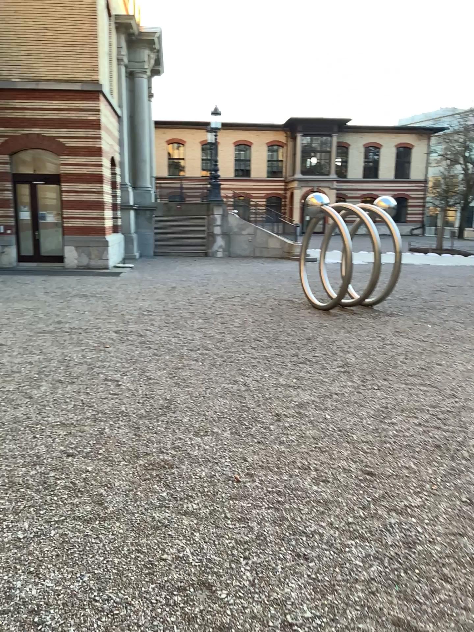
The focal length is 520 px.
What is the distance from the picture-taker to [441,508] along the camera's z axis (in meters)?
3.07

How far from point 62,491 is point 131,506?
45 cm

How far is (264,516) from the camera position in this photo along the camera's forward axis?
2.94 meters

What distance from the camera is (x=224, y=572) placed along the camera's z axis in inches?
97.3

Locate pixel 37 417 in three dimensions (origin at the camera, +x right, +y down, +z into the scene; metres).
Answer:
(-1.59, 0.87, 4.20)

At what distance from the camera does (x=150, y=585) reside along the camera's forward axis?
7.80 ft

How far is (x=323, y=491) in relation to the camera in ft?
10.6

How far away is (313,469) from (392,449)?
714mm

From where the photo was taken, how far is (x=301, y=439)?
397 centimetres

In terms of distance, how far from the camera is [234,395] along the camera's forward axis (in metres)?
4.82

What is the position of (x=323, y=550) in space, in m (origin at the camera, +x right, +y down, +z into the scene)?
(0.44, 1.23, 2.66)

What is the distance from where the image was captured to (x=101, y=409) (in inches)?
173

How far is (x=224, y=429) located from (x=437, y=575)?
194cm

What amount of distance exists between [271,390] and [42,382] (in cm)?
217

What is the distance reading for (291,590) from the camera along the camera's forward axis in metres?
2.38

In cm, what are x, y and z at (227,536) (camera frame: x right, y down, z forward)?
(-5, 119, 275)

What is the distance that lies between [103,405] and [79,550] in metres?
1.99
